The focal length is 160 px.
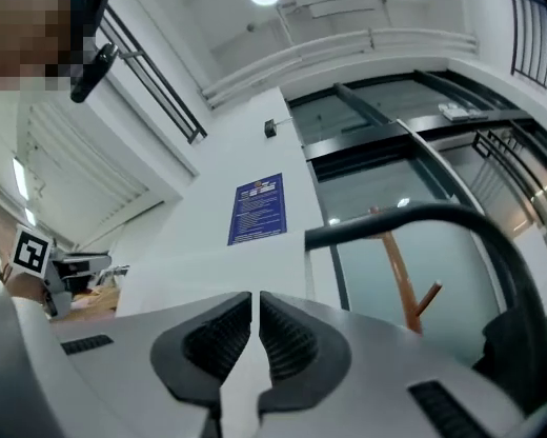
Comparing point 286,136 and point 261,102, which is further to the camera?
point 261,102

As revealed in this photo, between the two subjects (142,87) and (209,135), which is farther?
(209,135)

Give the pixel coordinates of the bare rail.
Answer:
(409,219)

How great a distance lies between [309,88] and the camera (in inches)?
89.21

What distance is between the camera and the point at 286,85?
2.211 m

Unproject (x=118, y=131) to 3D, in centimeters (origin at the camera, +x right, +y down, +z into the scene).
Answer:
(-106.7, -61.4, 71.5)

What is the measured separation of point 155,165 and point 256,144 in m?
0.837

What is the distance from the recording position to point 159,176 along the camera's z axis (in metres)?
1.049

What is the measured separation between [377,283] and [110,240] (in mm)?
3153

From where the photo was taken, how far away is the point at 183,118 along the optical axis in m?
1.671

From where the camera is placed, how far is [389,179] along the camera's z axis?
108.6cm

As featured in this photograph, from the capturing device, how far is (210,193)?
1077 millimetres

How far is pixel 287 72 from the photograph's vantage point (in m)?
2.142

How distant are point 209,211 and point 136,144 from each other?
792 mm

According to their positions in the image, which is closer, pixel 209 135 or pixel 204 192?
pixel 204 192

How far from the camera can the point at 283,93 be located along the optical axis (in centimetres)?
231.3

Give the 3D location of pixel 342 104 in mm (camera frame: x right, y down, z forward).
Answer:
(1092, -1725, 2042)

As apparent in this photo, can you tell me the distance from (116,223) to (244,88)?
3062 millimetres
